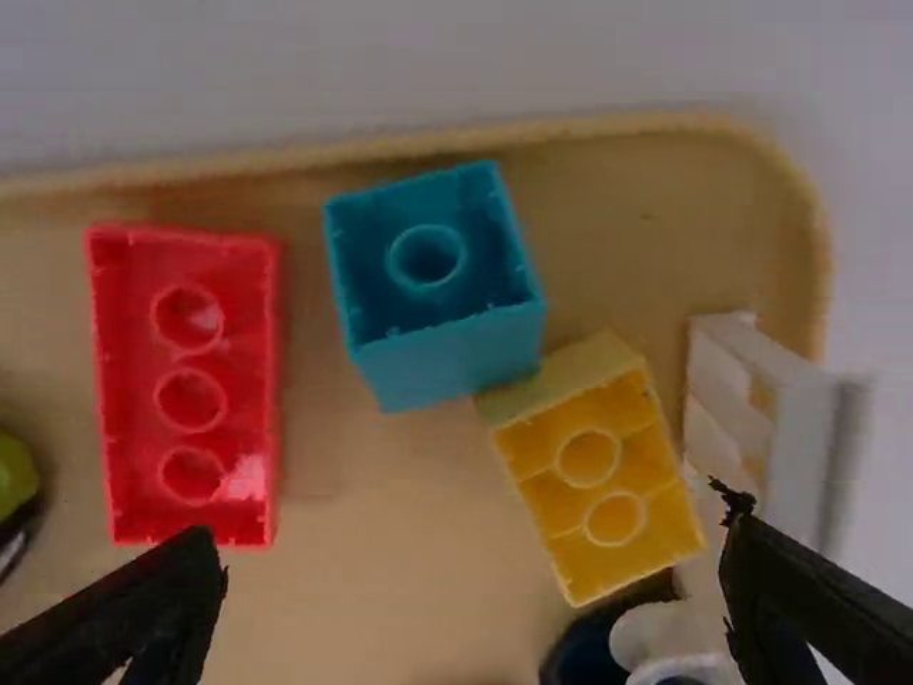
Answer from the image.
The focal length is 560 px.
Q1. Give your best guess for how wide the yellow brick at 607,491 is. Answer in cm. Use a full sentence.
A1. The span of the yellow brick at 607,491 from edge to edge is 3.3 centimetres.

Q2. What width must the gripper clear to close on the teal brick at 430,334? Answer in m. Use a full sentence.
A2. A gripper closing on the teal brick at 430,334 needs an opening of about 0.034 metres.

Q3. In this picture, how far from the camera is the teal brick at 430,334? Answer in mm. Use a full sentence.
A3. Along the camera's viewing axis, the teal brick at 430,334 is 92 millimetres out.

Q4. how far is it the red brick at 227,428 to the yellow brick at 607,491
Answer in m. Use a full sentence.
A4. The red brick at 227,428 and the yellow brick at 607,491 sit about 0.079 metres from each other.

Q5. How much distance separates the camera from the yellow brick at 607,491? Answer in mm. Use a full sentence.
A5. In this image, the depth of the yellow brick at 607,491 is roughly 114 millimetres.

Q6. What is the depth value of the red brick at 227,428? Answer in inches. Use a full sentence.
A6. From the viewpoint of this photo, the red brick at 227,428 is 4.5 inches away.

